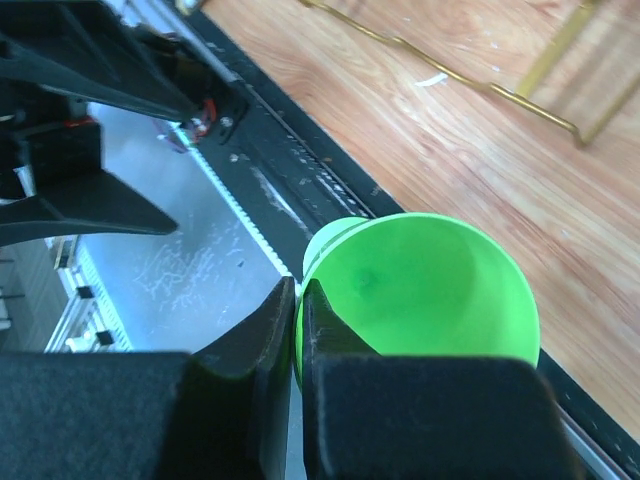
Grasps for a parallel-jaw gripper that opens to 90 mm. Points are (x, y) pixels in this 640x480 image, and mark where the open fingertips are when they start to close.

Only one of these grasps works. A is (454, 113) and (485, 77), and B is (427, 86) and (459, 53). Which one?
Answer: B

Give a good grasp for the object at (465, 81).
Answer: [[438, 85], [456, 59]]

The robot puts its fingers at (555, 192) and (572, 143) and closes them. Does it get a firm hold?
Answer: No

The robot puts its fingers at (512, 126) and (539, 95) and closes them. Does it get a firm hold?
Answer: Yes

